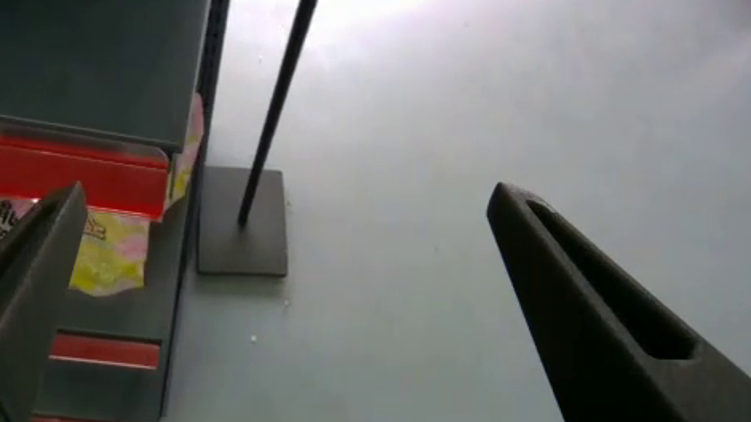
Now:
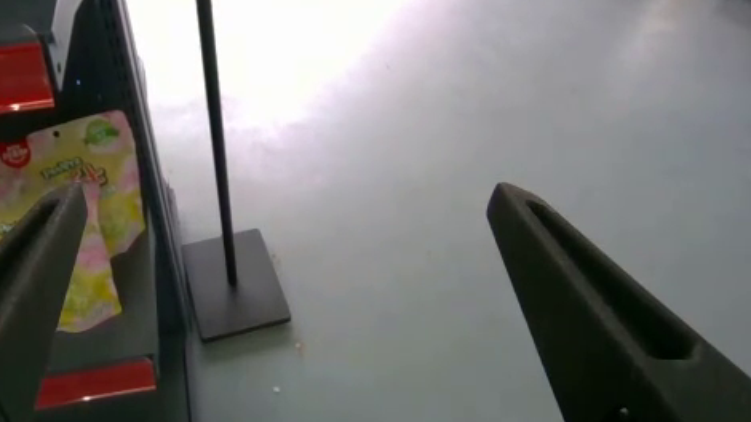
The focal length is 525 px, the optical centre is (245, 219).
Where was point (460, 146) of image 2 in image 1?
[507, 141]
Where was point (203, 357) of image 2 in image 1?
[194, 286]
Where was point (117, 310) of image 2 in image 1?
[140, 284]
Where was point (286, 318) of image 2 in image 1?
[283, 273]
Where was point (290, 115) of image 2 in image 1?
[349, 50]
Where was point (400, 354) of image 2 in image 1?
[376, 336]
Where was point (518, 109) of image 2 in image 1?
[579, 118]
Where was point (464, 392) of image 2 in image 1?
[420, 388]
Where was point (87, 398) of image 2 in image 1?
[91, 361]
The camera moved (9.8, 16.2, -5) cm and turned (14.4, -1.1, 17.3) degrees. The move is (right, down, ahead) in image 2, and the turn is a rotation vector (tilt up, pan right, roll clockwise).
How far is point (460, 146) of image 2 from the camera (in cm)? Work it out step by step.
In image 1: (507, 141)
Lens distortion: small
Corrected for the turn = (507, 141) rotated by (-14.4, 1.1, -17.3) degrees = (498, 197)
Disparity in y = 197 − 146 = 51 px
Pixels from centre = 197 − 219 = -22 px
Depth = (focal length × move down − pixels from centre × move ahead) ÷ disparity = (525 × 16.2 − (-22) × (-5)) ÷ 51 = (8505 − 110) ÷ 51 = 8395 ÷ 51 = 164.6 cm
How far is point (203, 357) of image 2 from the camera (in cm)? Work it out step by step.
In image 1: (194, 286)
Lens distortion: small
Corrected for the turn = (194, 286) rotated by (-14.4, 1.1, -17.3) degrees = (245, 437)
Disparity in y = 437 − 357 = 80 px
Pixels from centre = 437 − 219 = 218 px
Depth = (focal length × move down − pixels from centre × move ahead) ÷ disparity = (525 × 16.2 − 218 × (-5)) ÷ 80 = (8505 − (-1090)) ÷ 80 = 9595 ÷ 80 = 119.9 cm
